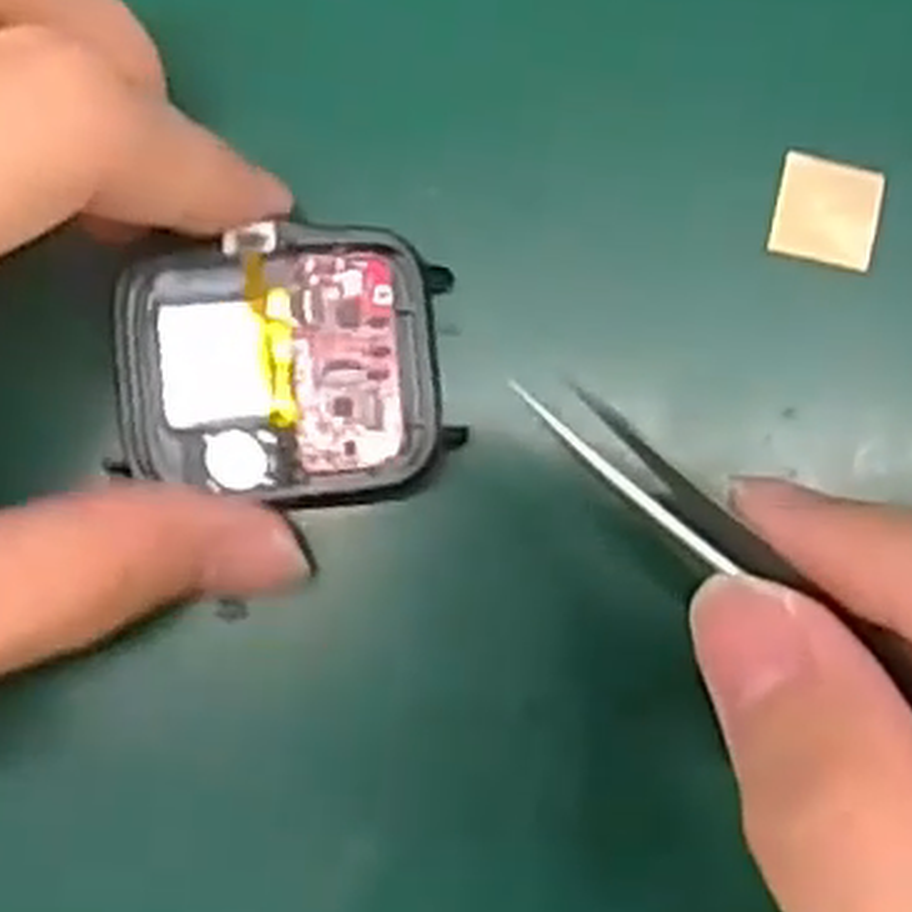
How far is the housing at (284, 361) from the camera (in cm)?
19.4
